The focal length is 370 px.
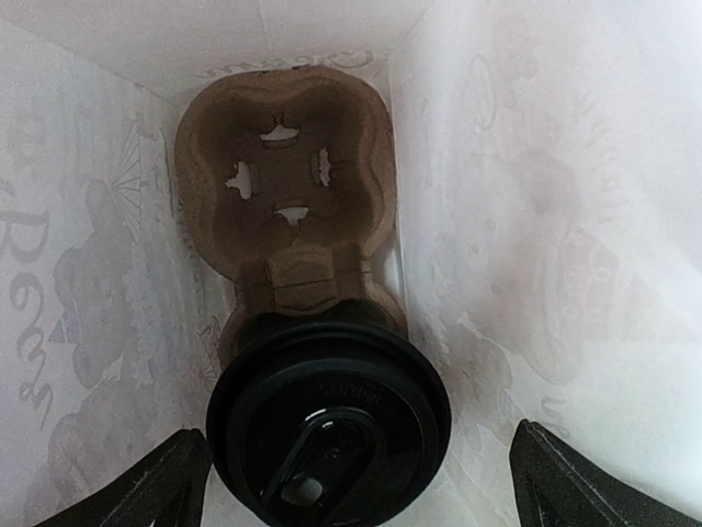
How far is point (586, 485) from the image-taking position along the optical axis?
5.7cm

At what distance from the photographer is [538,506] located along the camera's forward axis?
75 mm

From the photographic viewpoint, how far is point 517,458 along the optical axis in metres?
0.09

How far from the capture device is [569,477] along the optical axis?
62 mm

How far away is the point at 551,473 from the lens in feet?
0.23

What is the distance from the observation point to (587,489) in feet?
0.18

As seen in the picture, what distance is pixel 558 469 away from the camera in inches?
2.63

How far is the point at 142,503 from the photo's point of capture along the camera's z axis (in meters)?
0.06
